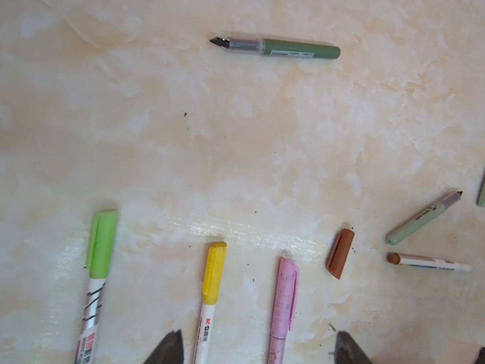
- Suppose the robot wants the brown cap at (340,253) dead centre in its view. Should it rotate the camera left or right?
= right
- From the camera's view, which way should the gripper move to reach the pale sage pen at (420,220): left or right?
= right
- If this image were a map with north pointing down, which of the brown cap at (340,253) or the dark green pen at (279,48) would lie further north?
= the brown cap
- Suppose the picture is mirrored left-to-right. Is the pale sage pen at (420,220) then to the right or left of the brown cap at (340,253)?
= left
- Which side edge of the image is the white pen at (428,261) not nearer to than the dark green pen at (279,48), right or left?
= left
